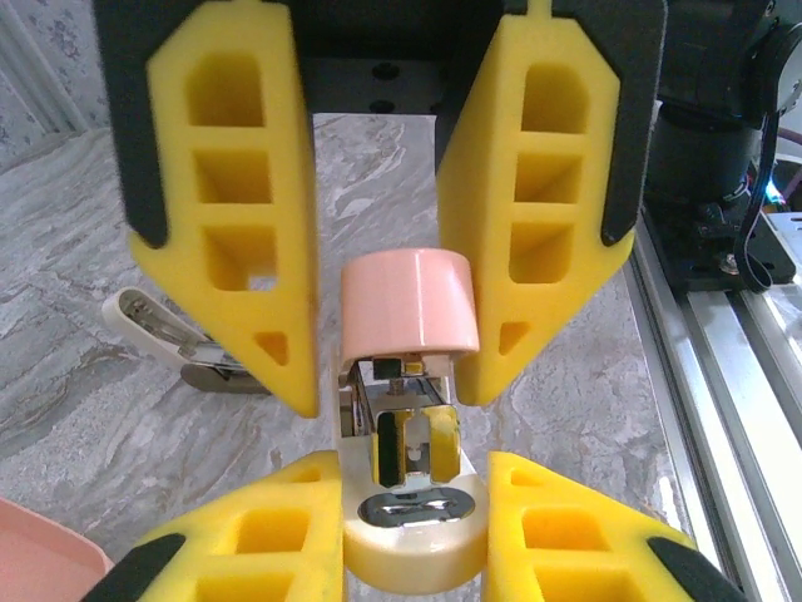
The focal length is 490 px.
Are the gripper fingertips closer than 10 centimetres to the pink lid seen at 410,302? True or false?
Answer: true
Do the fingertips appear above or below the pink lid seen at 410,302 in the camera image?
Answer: below
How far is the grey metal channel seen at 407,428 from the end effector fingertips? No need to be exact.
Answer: 1 inch
